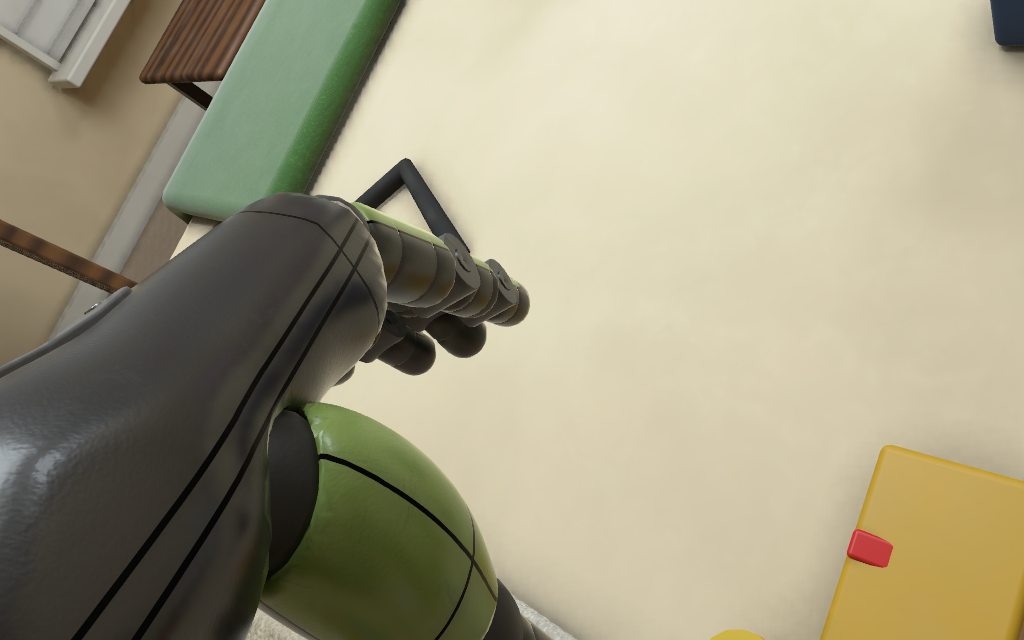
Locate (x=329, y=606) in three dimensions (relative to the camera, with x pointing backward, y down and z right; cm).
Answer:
(-9.8, 3.7, -2.4)

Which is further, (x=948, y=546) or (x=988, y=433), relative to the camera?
(x=988, y=433)

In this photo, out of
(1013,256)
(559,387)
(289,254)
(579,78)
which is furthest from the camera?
(579,78)

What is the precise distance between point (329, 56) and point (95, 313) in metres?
1.080

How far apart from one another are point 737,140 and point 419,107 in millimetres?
466

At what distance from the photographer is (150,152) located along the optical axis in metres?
3.057

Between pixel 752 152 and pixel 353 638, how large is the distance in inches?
25.53

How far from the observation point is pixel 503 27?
0.963 metres

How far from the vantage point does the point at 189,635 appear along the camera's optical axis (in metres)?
0.074

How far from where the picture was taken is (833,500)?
1.716 feet

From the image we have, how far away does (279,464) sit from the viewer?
0.307 ft

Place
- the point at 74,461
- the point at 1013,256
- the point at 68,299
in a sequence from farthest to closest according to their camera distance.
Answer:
the point at 68,299, the point at 1013,256, the point at 74,461

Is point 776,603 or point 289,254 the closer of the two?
point 289,254

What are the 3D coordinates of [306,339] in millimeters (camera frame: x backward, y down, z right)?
(-108, 3, -29)

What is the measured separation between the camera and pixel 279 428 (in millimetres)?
97

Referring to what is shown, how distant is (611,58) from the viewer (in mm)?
826

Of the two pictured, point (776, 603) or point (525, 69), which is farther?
point (525, 69)

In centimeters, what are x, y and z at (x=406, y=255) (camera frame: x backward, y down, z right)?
(-15.7, -1.3, -2.2)

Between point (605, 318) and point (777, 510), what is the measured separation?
0.756 ft

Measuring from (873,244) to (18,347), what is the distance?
3.112 metres

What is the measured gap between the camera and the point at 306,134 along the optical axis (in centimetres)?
105.2

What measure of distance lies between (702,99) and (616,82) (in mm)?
113

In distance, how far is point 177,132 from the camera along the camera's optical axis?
10.110 feet
